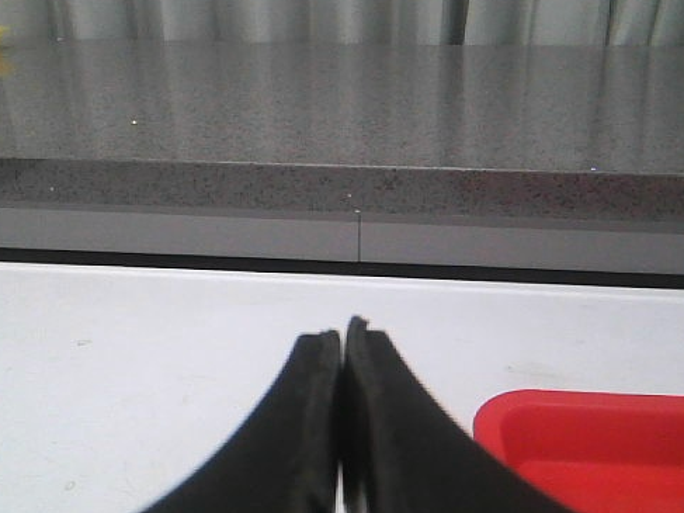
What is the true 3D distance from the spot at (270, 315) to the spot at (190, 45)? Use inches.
25.4in

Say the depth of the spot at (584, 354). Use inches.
18.7in

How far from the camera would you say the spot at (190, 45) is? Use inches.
40.4in

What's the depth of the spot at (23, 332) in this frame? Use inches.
19.8in

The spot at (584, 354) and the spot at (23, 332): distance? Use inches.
15.5in

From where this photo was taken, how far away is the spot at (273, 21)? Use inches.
40.8in

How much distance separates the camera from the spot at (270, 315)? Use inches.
20.5in

